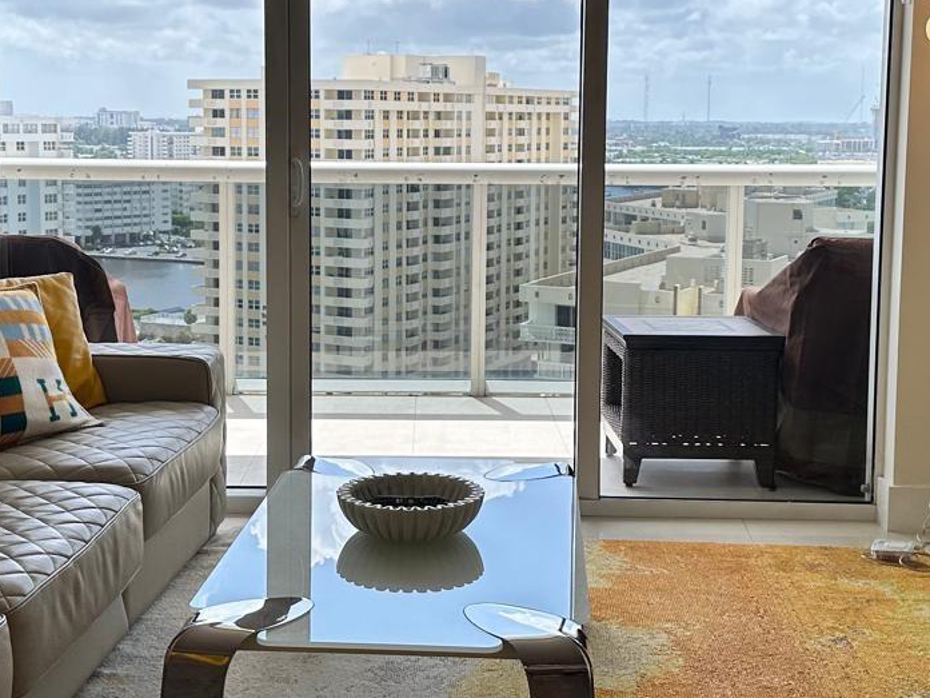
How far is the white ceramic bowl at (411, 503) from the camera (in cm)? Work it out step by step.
Endpoints: (338, 505), (482, 505)
Physical size ≈ 27.1 cm
Size in pixels = 482 - 338 = 144 px
Focal length ≈ 1460 px
Distance = focal length · physical size / size in pixels = 1460 · 27.1 / 144 = 274.8 cm
